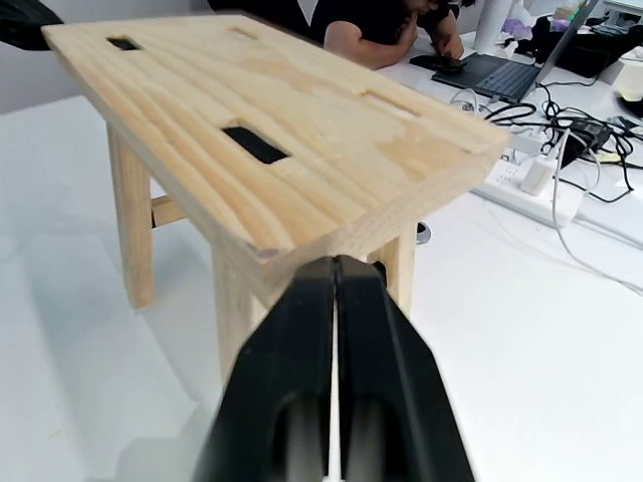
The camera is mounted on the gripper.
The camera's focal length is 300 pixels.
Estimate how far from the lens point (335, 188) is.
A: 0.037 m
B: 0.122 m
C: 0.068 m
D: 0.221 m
B

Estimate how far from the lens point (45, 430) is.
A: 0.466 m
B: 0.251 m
B

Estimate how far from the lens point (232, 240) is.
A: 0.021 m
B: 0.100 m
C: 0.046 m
B

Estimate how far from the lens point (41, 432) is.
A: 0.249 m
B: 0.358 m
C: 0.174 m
A

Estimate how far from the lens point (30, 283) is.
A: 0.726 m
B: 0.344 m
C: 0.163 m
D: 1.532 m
B

